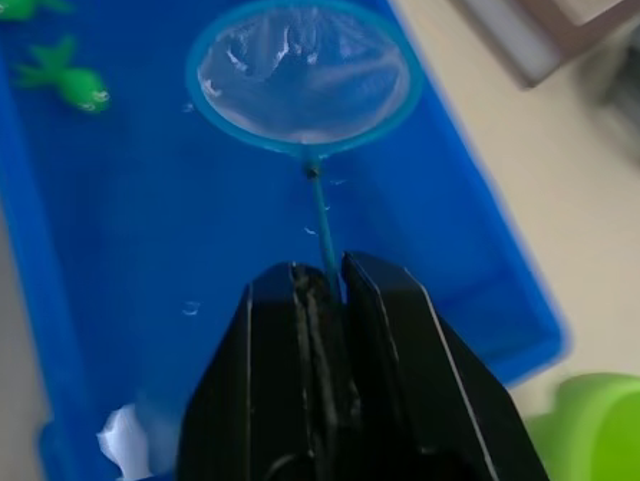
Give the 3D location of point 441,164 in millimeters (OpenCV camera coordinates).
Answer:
(56, -36, 268)

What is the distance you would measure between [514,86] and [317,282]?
17.09 inches

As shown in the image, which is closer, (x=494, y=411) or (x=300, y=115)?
(x=494, y=411)

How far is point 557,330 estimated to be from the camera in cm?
24.9

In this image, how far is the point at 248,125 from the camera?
0.17 metres

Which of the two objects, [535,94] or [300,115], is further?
[535,94]

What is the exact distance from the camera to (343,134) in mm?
173

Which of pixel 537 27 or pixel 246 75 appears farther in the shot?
pixel 537 27

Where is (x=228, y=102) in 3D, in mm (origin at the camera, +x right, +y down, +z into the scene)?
(-29, -44, 178)

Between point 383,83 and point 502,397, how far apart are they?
5.33 inches

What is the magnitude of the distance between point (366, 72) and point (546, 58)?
0.33 meters

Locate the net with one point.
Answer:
(302, 72)

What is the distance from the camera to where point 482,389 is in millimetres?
64

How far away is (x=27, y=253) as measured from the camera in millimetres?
152

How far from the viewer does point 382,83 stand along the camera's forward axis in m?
0.18

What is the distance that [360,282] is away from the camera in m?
0.08

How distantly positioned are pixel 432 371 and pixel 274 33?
15.1 centimetres

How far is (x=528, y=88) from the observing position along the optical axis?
0.47 m
